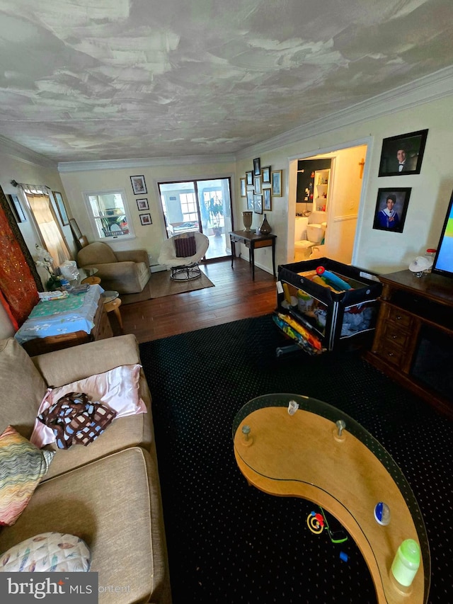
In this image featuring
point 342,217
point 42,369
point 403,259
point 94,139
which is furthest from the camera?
point 342,217

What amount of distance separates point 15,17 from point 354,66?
1.72 metres

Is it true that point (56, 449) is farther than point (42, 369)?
No

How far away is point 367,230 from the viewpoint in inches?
101

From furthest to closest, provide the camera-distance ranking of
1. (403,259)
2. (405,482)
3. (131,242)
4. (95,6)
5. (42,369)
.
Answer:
(131,242) → (403,259) → (42,369) → (405,482) → (95,6)

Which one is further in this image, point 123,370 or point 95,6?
point 123,370

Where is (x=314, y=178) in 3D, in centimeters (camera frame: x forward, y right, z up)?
(465, 169, 236)

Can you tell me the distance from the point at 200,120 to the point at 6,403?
2.75m

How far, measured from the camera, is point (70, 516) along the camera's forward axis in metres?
0.97

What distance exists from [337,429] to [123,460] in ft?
3.61

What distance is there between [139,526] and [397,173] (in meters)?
2.97

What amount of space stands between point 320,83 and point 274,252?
110 inches

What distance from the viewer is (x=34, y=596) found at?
711 millimetres

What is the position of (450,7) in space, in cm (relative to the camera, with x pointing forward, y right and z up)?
(100, 93, 122)

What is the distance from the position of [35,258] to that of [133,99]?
190cm

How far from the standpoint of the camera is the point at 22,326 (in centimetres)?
189

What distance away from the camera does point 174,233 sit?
5.44m

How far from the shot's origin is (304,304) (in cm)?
262

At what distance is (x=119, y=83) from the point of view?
4.83 feet

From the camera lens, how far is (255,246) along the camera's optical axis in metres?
4.27

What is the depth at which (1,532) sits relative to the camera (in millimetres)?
966

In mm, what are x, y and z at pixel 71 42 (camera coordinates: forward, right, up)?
(1035, -663, 1106)

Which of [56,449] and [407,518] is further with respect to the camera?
[56,449]
